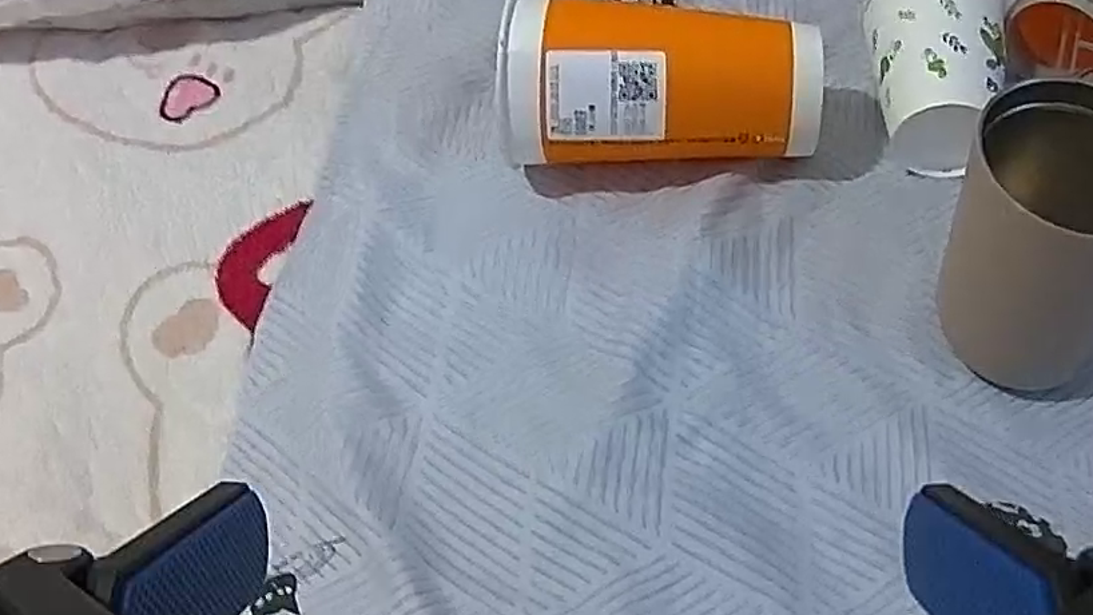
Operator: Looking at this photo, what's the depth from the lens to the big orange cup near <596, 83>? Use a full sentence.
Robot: Looking through the camera, the big orange cup near <596, 83> is about 15.9in away.
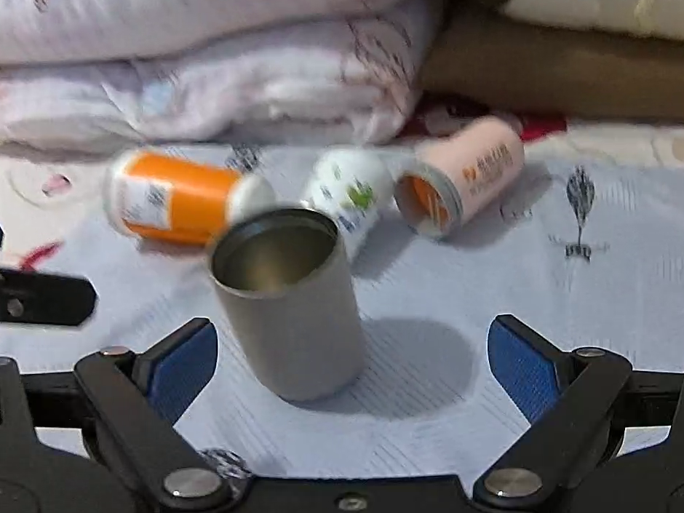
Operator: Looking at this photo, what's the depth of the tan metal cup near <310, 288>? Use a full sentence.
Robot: Looking through the camera, the tan metal cup near <310, 288> is about 10.4in away.
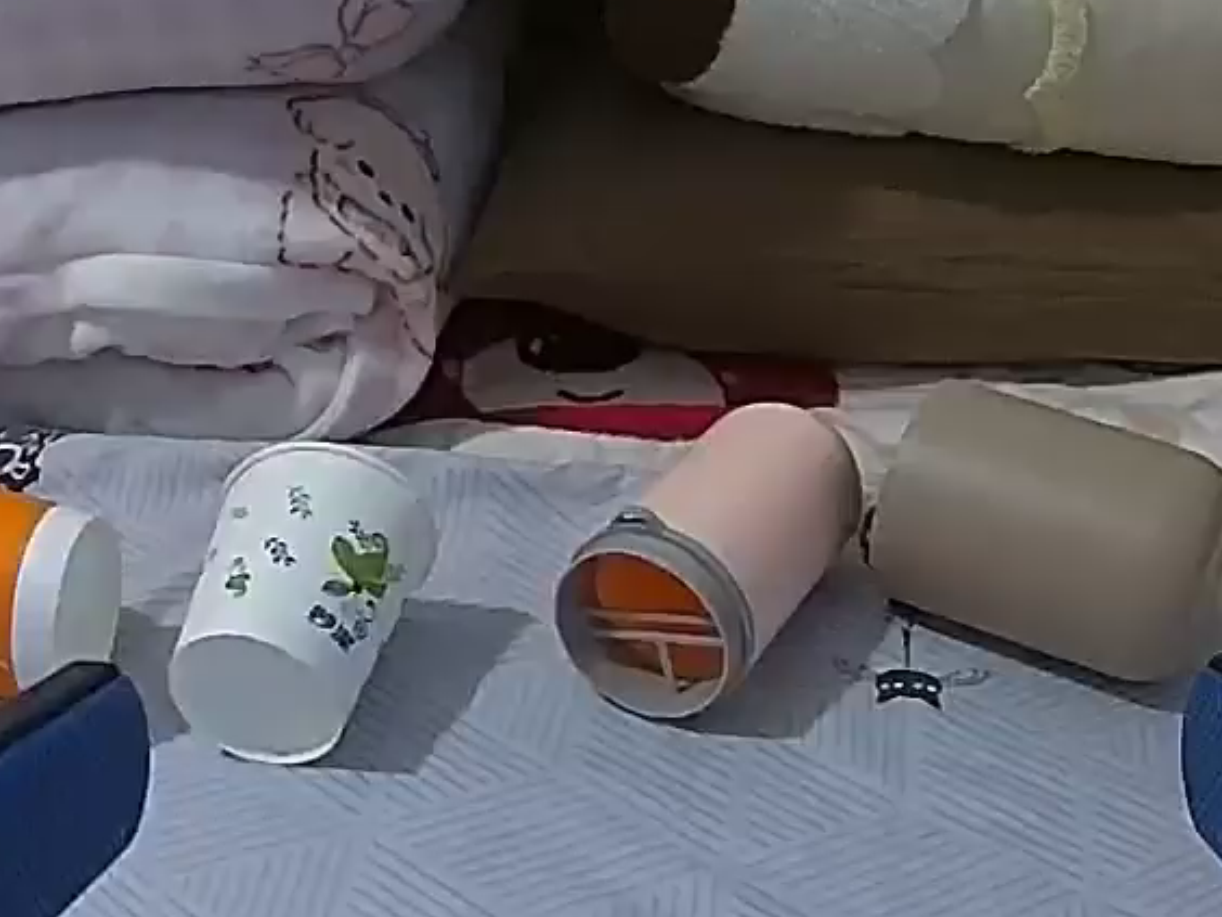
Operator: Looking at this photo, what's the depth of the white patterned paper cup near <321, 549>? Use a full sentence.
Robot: Looking through the camera, the white patterned paper cup near <321, 549> is about 17.9in away.
